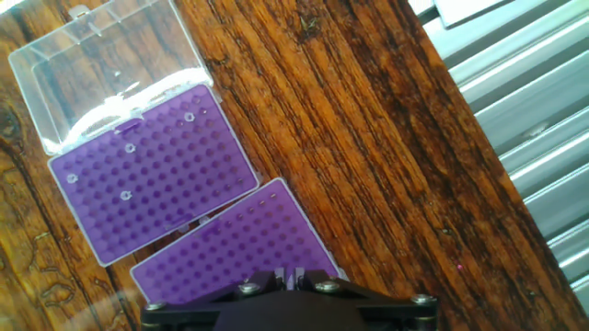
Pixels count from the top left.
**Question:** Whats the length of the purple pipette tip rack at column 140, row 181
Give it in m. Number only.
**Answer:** 0.126

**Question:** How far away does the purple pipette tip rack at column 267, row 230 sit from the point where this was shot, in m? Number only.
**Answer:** 0.293

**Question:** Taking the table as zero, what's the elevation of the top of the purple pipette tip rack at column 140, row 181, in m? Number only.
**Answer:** 0.046

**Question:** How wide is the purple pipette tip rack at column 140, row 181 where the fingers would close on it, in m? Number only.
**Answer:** 0.082

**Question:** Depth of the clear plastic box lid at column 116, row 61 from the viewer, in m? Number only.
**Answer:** 0.332

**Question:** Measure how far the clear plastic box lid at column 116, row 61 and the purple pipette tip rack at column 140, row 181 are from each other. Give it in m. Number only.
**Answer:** 0.108

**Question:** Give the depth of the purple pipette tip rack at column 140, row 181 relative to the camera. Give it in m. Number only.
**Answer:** 0.292

